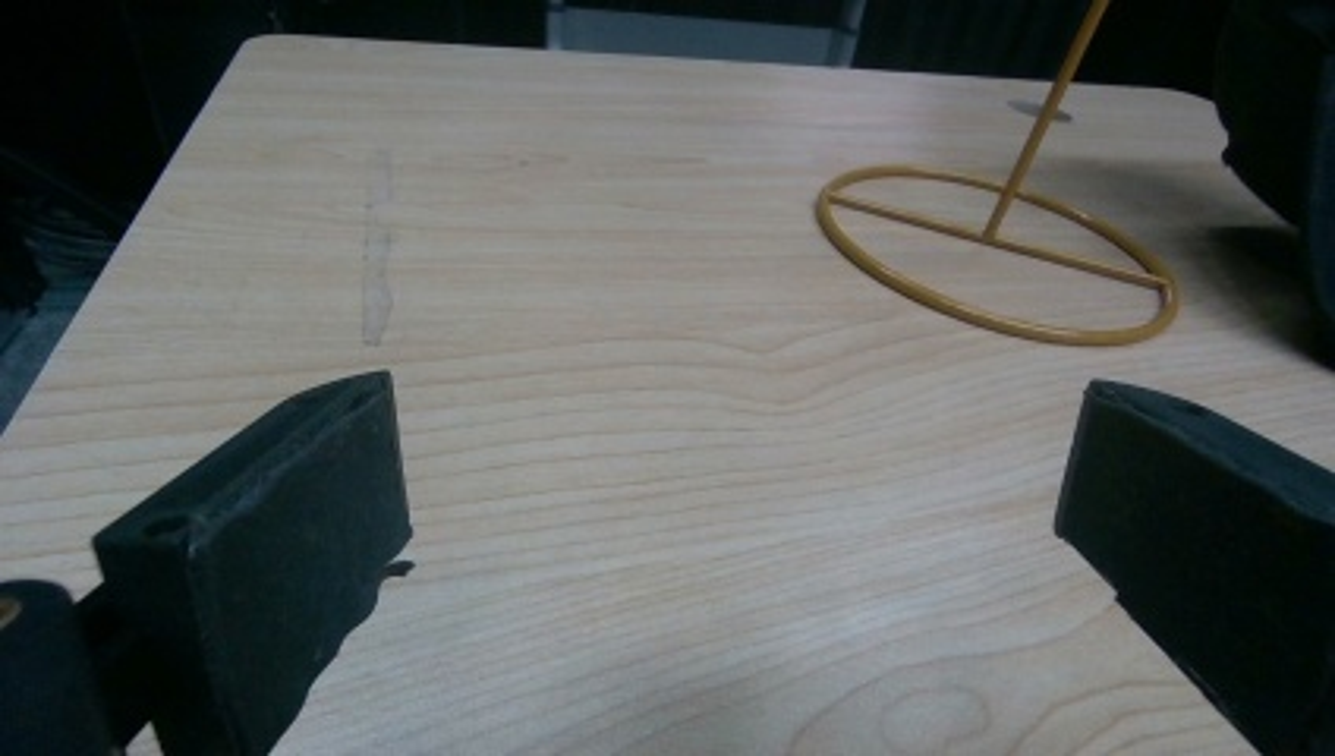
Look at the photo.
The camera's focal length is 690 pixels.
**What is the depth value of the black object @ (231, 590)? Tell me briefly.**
It's roughly 2.6 inches from the lens.

